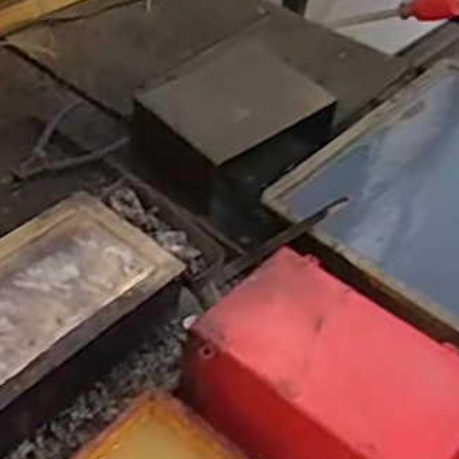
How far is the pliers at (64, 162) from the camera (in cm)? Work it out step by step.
Edge pixels: (9, 182), (127, 135)
Physical span across the view ≈ 14.8 cm
Span in the image = √((127 - 9)² + (182 - 135)²) = 127 px
Focal length ≈ 800 px
Distance = focal length × physical span / span in the image = 800 × 14.8 / 127 = 93.2 cm
